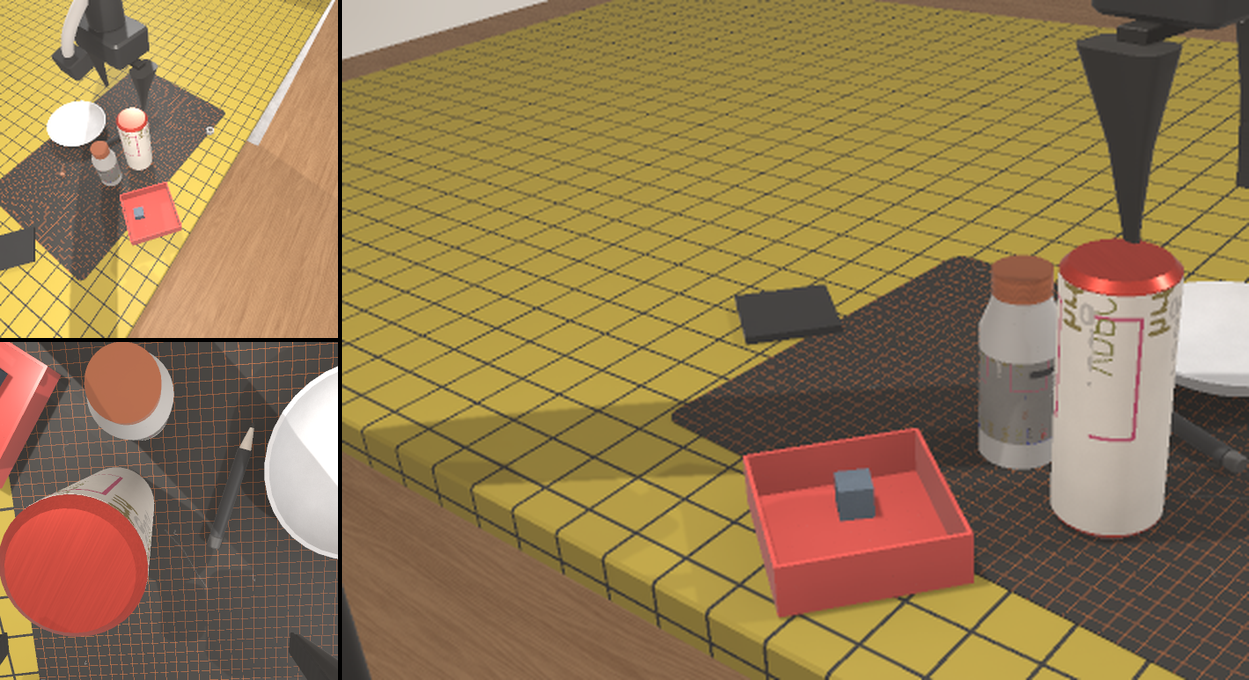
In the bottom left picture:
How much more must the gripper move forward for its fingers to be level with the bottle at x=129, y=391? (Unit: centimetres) 4.6 cm
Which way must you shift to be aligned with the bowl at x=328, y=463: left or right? Right
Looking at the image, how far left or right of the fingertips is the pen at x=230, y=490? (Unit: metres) Right: 0.057 m
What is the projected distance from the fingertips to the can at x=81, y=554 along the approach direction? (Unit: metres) 0.017 m
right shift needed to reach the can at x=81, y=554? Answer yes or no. No
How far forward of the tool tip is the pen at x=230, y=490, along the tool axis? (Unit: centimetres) 13.9 cm
